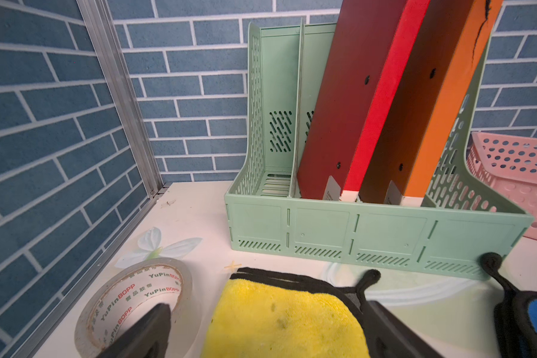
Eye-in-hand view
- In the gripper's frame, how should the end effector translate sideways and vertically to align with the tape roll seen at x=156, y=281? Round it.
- Left: 13 centimetres, then down: 11 centimetres.
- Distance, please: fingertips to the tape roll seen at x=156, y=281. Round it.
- Approx. 20 centimetres.
